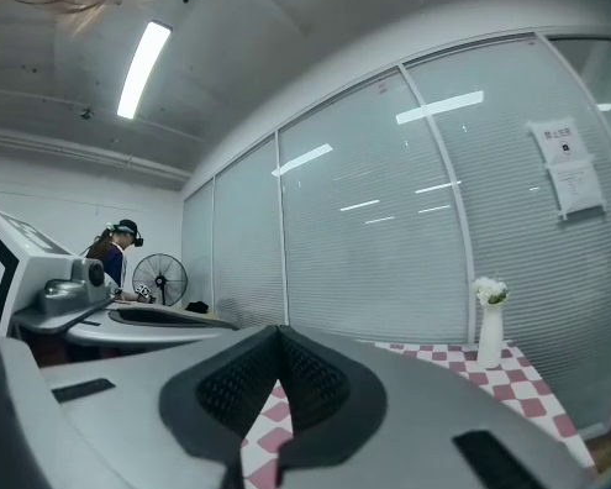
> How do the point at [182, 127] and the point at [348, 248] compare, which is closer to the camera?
point at [348, 248]
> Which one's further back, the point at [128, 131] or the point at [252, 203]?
point at [128, 131]
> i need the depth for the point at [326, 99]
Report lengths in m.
1.19
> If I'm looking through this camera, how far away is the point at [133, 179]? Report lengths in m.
2.14
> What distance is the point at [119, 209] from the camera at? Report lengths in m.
1.94
